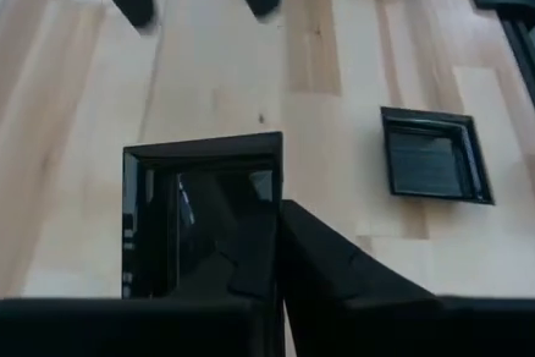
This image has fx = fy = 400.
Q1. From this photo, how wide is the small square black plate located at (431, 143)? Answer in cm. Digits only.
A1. 6.1

